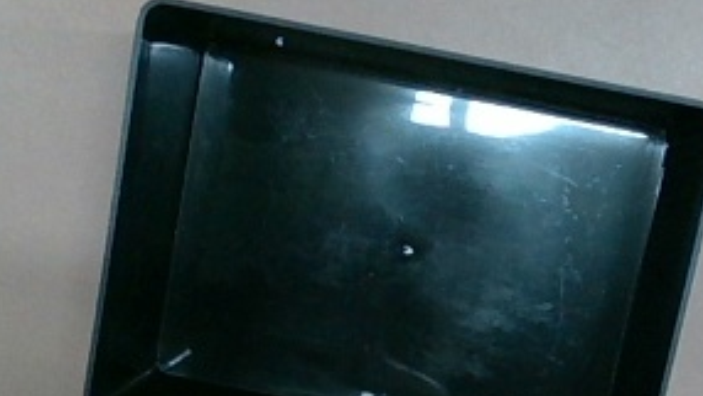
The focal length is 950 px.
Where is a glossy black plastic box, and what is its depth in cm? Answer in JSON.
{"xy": [401, 266], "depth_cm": 62.2}
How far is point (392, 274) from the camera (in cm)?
62.3
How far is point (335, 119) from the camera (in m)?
0.61
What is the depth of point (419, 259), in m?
0.62
